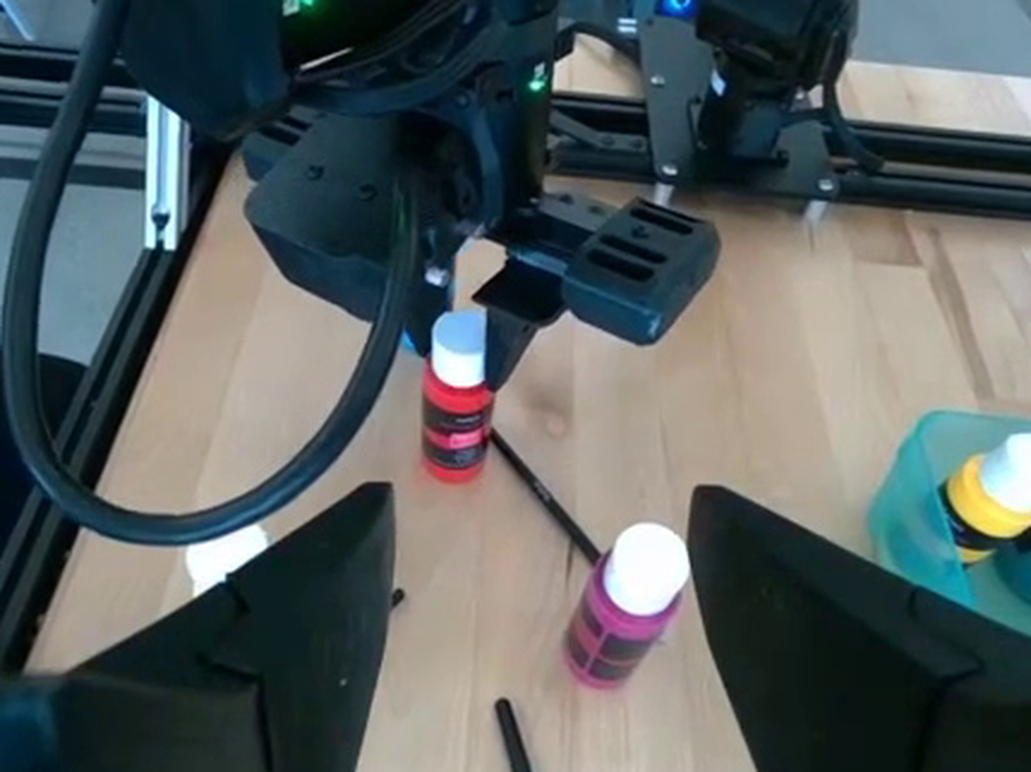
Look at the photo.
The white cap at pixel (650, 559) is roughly 25 mm across.
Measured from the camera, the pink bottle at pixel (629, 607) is 274 mm away.
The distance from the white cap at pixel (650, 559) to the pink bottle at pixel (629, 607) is 20 mm.
